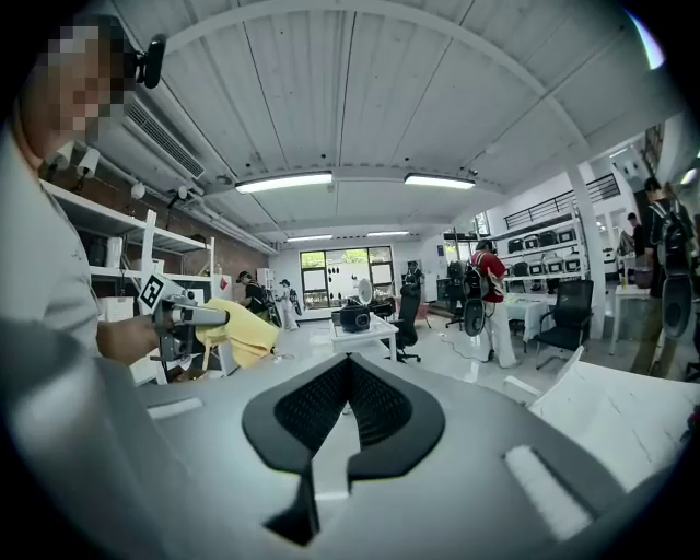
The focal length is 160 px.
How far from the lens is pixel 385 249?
195.52 inches

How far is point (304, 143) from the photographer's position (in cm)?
162.8

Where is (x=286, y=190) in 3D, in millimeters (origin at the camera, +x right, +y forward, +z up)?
(-1092, 2549, 1391)

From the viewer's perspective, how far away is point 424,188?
281.6cm

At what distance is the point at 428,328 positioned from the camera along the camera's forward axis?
3535mm

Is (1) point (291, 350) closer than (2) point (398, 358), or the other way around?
(2) point (398, 358)

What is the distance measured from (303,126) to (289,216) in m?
2.377

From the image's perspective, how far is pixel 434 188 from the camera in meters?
2.806

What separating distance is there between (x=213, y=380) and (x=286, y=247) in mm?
3861

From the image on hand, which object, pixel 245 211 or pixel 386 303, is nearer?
pixel 386 303

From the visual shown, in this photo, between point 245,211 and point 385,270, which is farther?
point 385,270

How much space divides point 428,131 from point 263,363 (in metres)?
4.095

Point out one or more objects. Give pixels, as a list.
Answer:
- yellow cloth [246, 337]

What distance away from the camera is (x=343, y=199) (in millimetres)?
3136

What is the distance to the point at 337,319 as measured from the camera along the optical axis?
1756mm

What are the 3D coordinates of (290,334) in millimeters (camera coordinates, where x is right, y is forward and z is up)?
(-1550, 4005, -1604)

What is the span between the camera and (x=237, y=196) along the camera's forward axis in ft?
7.875

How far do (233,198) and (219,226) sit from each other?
1.989 ft
